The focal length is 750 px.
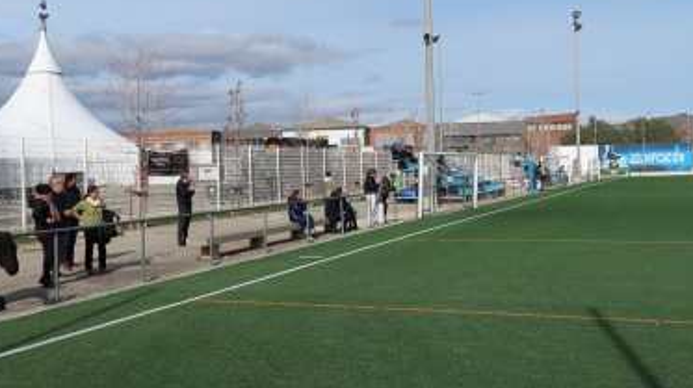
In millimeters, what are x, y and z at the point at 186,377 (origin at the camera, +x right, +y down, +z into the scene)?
(-1247, 1433, 5860)

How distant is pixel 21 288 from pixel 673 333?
8.66 m

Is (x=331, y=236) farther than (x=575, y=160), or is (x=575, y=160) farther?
(x=575, y=160)

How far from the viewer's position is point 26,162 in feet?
65.8

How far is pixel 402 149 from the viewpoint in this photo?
3780 centimetres

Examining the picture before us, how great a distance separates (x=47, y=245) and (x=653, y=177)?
223 ft

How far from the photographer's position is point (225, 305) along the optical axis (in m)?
9.02

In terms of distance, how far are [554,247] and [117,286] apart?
320 inches

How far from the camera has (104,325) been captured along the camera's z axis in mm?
7984

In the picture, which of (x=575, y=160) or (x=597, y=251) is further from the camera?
(x=575, y=160)

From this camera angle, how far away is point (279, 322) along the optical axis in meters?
7.95

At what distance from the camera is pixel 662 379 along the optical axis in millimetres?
5700

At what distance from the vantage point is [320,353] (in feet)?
21.6

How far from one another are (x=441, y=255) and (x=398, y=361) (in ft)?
24.8

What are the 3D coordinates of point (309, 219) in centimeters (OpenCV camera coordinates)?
(-87, 60, 1745)

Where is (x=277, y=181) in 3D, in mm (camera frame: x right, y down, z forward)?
(-2602, -494, 28293)

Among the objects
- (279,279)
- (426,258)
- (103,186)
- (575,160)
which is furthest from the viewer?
(575,160)

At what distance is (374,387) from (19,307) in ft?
19.0

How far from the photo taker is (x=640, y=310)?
828 cm

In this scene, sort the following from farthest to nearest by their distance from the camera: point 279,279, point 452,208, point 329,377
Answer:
point 452,208
point 279,279
point 329,377

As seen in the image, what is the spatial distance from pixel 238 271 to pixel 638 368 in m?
7.22

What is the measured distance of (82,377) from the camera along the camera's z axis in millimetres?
5902

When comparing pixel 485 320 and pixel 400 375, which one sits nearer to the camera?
pixel 400 375
